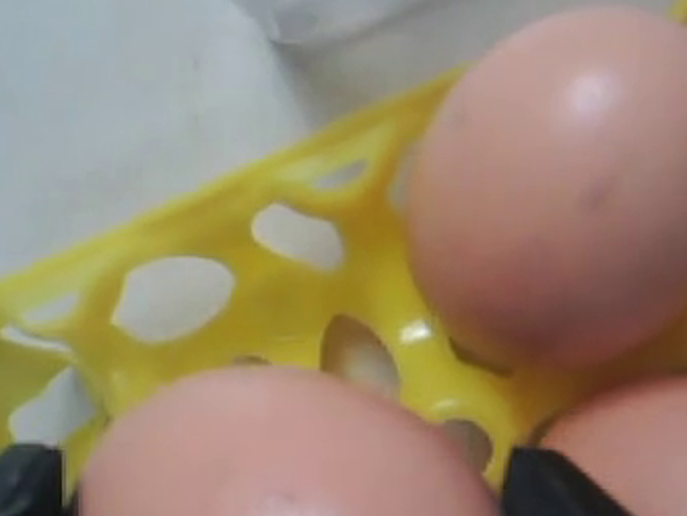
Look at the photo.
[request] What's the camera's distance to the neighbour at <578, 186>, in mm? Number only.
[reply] 122
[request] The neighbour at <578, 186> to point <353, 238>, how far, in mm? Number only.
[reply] 46
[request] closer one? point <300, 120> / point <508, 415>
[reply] point <508, 415>
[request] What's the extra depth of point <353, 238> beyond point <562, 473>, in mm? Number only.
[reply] 48
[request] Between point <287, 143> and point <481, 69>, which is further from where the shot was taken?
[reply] point <287, 143>
